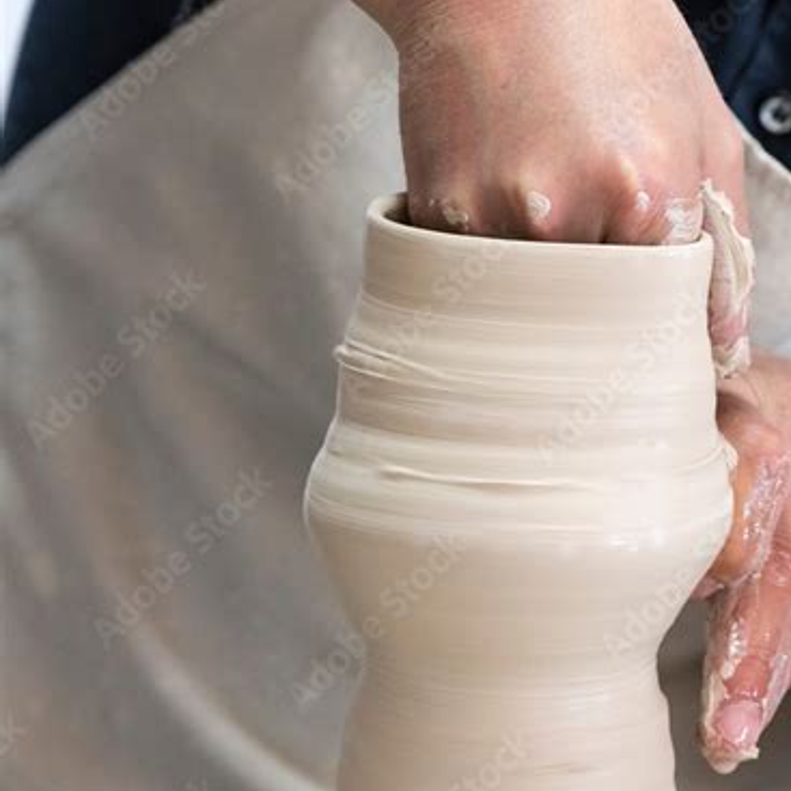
How long is the vase rim at [453, 240] physically in millimeters? Roughly is fine. Format: JSON Answer: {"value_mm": 93}
